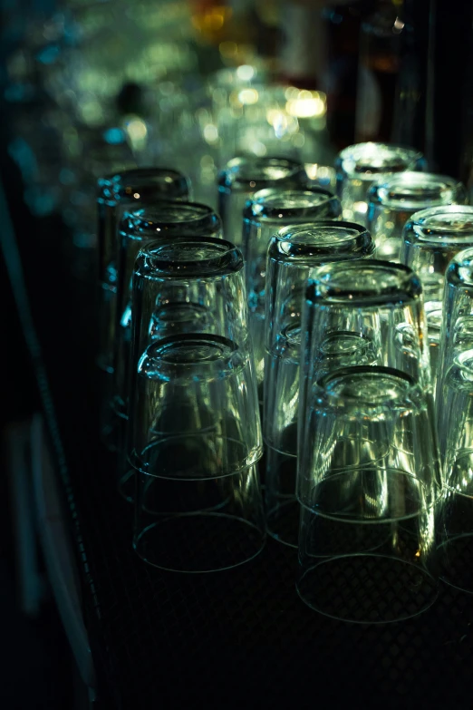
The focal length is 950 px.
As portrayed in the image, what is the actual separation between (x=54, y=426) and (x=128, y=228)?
27cm

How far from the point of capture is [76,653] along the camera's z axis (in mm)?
779

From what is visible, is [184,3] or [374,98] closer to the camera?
[374,98]

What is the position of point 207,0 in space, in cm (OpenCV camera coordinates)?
(-7, -83, 225)

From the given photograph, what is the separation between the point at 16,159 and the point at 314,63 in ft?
3.00

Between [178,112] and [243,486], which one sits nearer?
[243,486]

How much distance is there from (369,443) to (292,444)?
127mm

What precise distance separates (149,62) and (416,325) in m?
1.75

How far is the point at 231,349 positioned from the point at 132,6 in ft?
6.20

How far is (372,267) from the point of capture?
2.06 feet

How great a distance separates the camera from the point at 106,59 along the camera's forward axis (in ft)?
7.50

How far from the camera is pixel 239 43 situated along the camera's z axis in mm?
2215

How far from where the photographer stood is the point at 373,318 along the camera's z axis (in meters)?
0.64

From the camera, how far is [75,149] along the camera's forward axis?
1.72 metres

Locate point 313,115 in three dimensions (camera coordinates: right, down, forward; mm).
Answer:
(123, -386, 1540)

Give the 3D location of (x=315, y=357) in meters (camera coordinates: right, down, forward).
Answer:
(0.05, 0.00, 0.64)

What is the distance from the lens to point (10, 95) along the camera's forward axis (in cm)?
259

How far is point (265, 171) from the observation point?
973 mm

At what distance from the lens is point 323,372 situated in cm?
65

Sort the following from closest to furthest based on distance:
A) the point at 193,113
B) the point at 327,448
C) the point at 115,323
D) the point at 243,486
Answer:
the point at 327,448 < the point at 243,486 < the point at 115,323 < the point at 193,113

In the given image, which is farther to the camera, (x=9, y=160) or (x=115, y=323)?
(x=9, y=160)

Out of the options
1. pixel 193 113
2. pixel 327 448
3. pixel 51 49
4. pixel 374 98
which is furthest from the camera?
pixel 51 49

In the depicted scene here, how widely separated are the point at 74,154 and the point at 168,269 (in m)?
1.07
